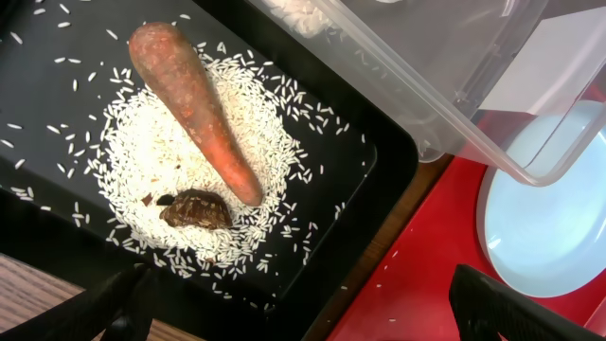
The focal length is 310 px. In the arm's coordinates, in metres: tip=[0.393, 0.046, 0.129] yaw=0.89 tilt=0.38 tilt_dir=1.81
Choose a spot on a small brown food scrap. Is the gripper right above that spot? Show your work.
Small brown food scrap: pixel (199, 207)
Spot straight below the gripper: (260, 194)
Error right in the picture ≈ -0.040 m
Error up in the picture ≈ -0.006 m
Picture right, in the arm's axes = (cos(yaw), sin(yaw)) = (cos(0.89), sin(0.89)) = (0.629, 0.777)
Picture up, in the arm's axes = (-sin(yaw), cos(yaw)) = (-0.777, 0.629)
Move = error right × picture right + error up × picture up = -0.040 × (0.629, 0.777) + (-0.006) × (-0.777, 0.629) = (-0.020, -0.035) m
Goal = tip + move = (0.393, 0.046) + (-0.020, -0.035) = (0.373, 0.011) m
Length of the move = √((-0.020)² + (-0.035)²) = 0.040 m
Lined up (within 0.02 m)? 0.040 ≥ 0.02, so no
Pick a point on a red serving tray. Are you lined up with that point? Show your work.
Red serving tray: pixel (399, 311)
Spot straight below the gripper: (260, 194)
Error right in the picture ≈ 0.124 m
Error up in the picture ≈ -0.117 m
Picture right, in the arm's axes = (cos(yaw), sin(yaw)) = (cos(0.89), sin(0.89)) = (0.629, 0.777)
Picture up, in the arm's axes = (-sin(yaw), cos(yaw)) = (-0.777, 0.629)
Move = error right × picture right + error up × picture up = 0.124 × (0.629, 0.777) + (-0.117) × (-0.777, 0.629) = (0.169, 0.023) m
Goal = tip + move = (0.393, 0.046) + (0.169, 0.023) = (0.562, 0.069) m
Length of the move = √(0.169² + 0.023²) = 0.171 m
Lined up (within 0.02 m)? 0.171 ≥ 0.02, so no
